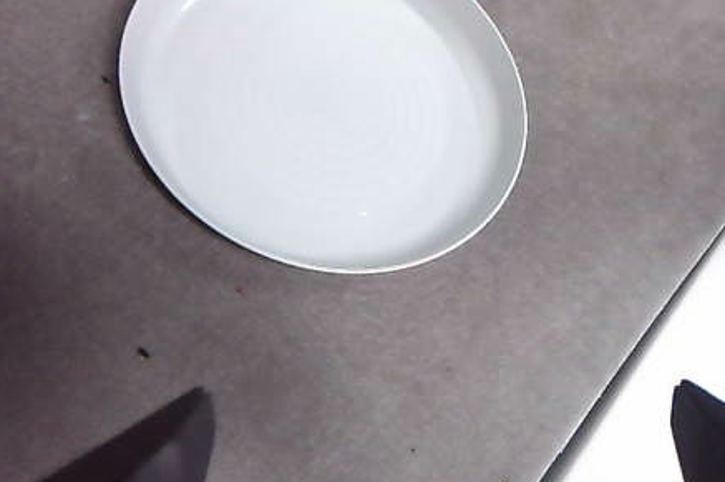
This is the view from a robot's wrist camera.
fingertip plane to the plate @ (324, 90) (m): 0.253
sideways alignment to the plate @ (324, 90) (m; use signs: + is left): 0.059
